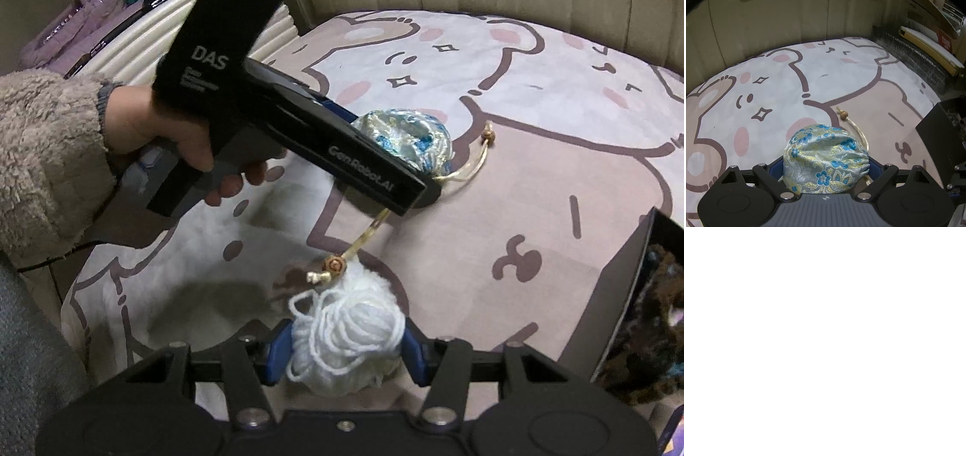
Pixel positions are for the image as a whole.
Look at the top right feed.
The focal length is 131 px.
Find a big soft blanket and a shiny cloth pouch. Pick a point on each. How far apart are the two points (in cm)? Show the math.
Big soft blanket: pixel (843, 73), depth ≈ 26.6 cm
Shiny cloth pouch: pixel (826, 158), depth ≈ 12.0 cm
Difference across the image ≈ 15.2 cm
Depth difference = 26.6 − 12.0 = 14.6 cm
Total distance = √(difference across the image² + depth difference²) = √(15.2² + 14.6²) = 21.1 cm
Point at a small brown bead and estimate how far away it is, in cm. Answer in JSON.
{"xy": [843, 115], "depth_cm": 19.4}
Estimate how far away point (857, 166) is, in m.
0.119
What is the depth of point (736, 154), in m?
0.156
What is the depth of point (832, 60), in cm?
29.8
